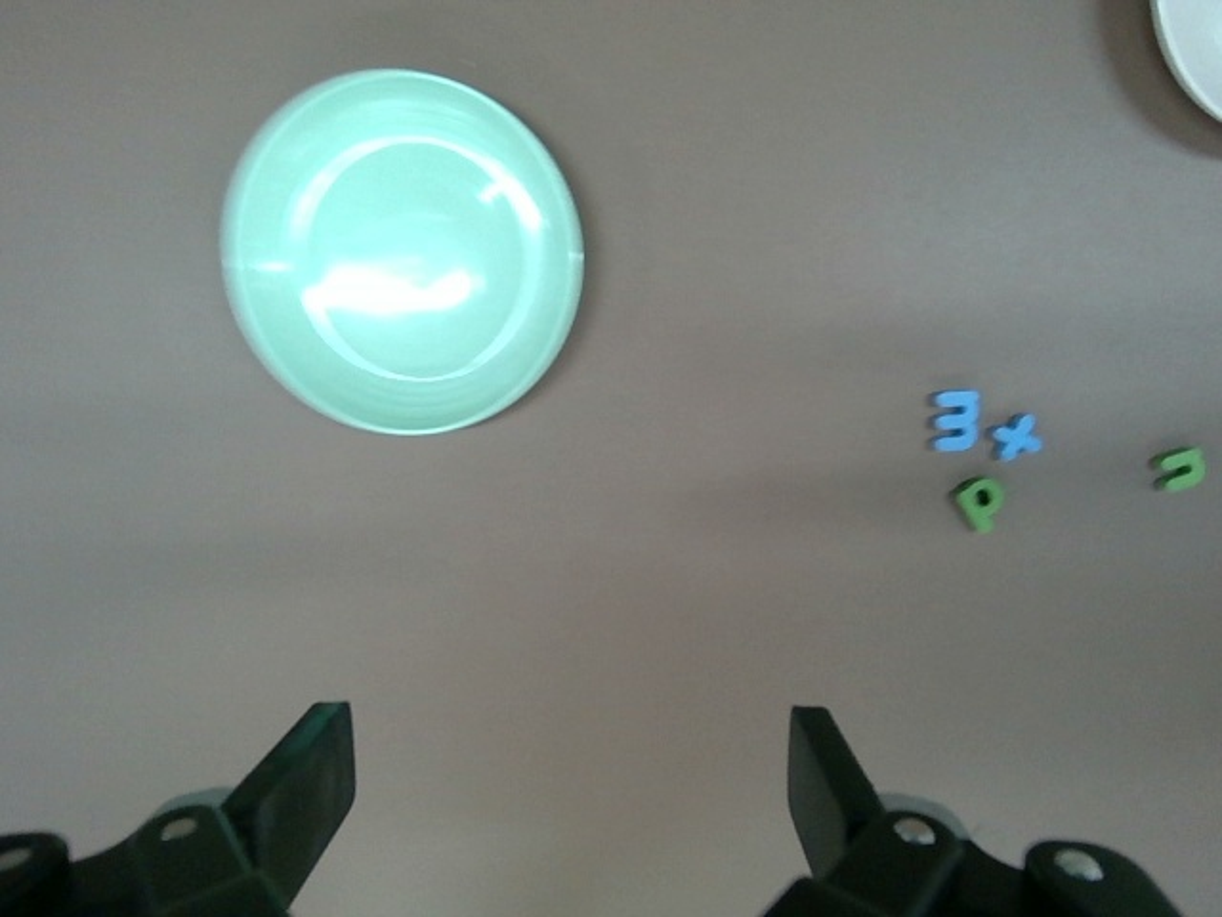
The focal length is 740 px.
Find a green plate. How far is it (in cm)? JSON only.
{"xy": [401, 234], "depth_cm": 43.3}
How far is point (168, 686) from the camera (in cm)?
49.6
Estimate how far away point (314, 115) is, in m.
0.408
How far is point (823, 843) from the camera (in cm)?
12.5
